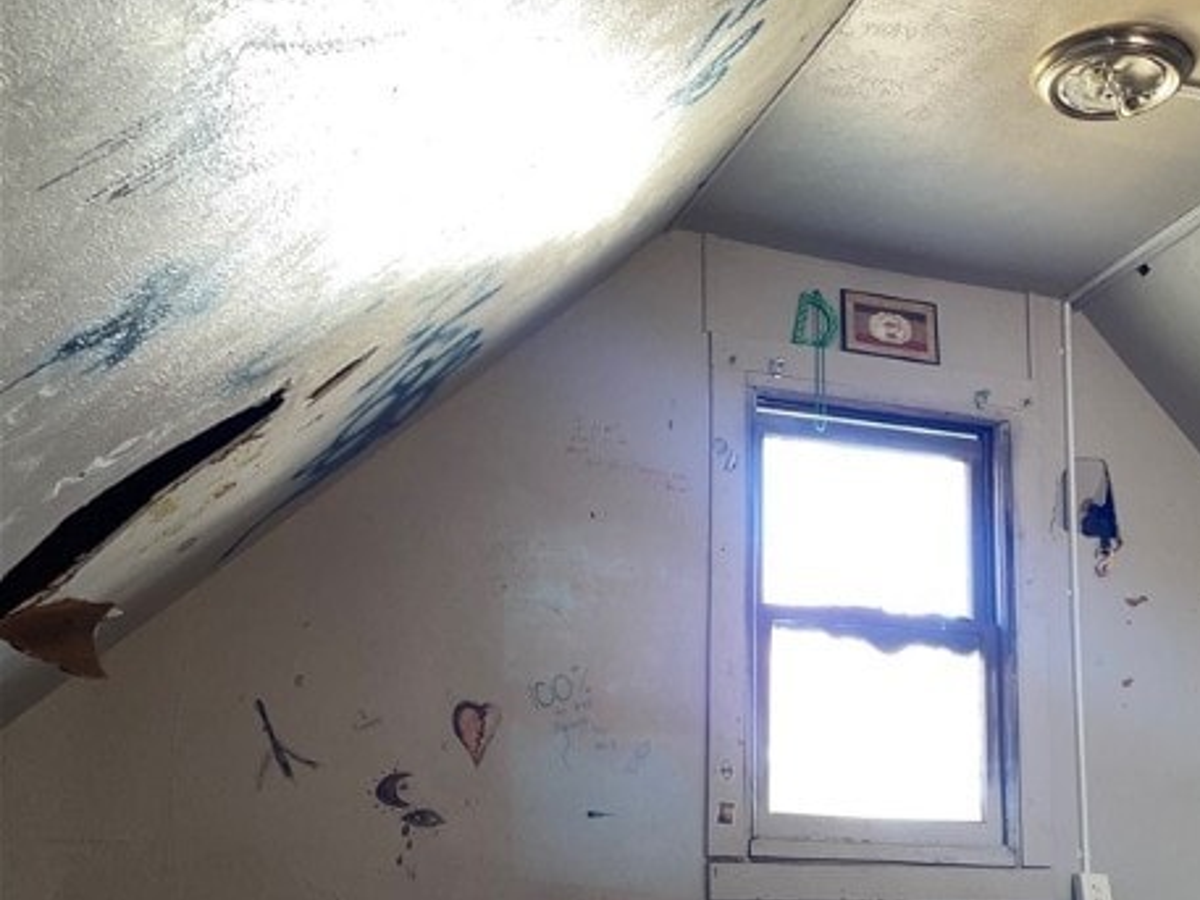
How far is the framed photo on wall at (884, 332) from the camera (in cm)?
469.1
